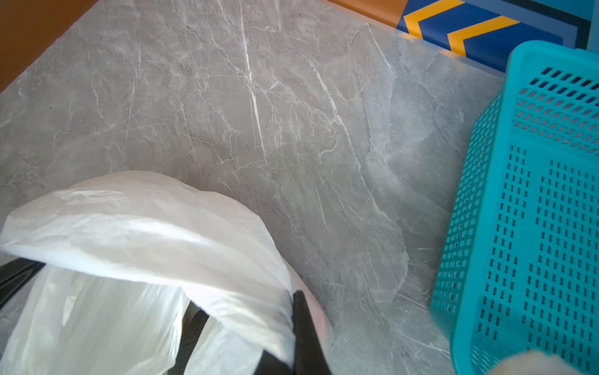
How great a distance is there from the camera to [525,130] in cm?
30.9

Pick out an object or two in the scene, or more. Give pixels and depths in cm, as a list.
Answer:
- teal perforated basket [534,227]: 28.5 cm

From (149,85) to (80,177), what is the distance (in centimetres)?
18.2

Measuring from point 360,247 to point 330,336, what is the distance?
0.109 m

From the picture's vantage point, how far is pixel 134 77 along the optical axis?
1.274ft

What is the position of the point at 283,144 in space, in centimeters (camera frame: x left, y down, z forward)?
(1.7, -6.0, 33.8)

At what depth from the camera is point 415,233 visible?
0.292 m

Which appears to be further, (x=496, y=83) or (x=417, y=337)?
(x=496, y=83)

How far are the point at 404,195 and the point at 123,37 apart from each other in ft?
1.938

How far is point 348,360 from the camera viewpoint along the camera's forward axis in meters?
0.254

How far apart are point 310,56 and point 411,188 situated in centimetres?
27.8

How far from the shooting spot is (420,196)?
30.6cm

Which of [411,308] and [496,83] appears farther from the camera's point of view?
[496,83]

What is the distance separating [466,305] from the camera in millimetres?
172

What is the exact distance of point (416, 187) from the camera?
1.017 ft

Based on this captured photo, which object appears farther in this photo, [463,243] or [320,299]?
[320,299]

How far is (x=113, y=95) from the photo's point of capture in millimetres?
378

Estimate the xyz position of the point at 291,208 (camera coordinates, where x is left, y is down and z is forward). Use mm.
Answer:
(4, 33, 309)
